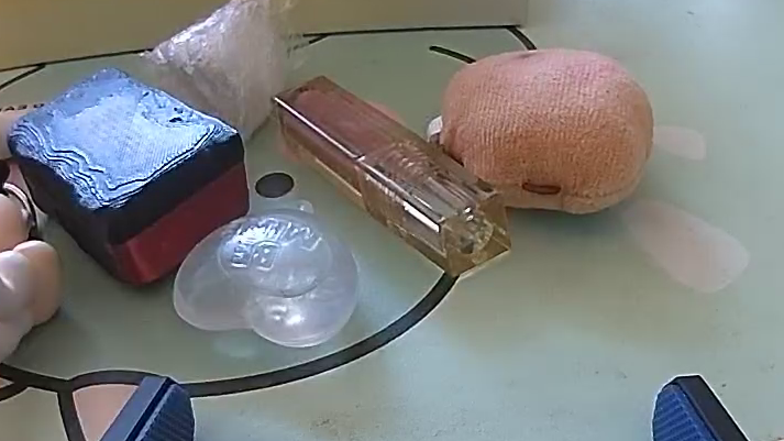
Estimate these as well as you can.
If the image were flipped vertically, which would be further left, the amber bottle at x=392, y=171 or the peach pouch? The amber bottle
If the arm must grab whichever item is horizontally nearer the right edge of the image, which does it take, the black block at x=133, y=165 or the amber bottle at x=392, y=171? The amber bottle
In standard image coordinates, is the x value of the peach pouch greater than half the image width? Yes
